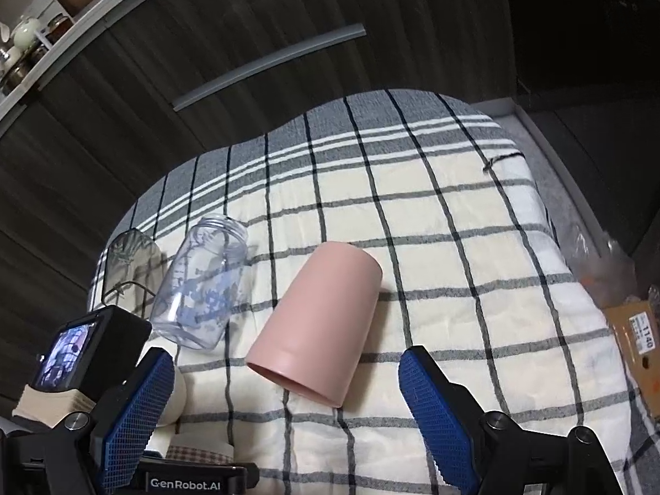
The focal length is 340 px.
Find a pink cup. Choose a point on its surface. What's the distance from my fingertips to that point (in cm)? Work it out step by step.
Where the fingertips would meet: at (289, 354), depth ≈ 12.9 cm
Pink cup: at (317, 320), depth ≈ 21.3 cm
Ahead = object depth − fingertip depth = 21.3 − 12.9 = 8.4 cm
Right of the fingertips ≈ 1.9 cm
Down from the fingertips ≈ 0.2 cm
Distance = √(ahead² + right² + down²) = √(8.4² + 1.9² + 0.2²) = 8.6 cm
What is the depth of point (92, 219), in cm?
102.0
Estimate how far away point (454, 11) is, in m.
0.619
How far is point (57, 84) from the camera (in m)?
0.781
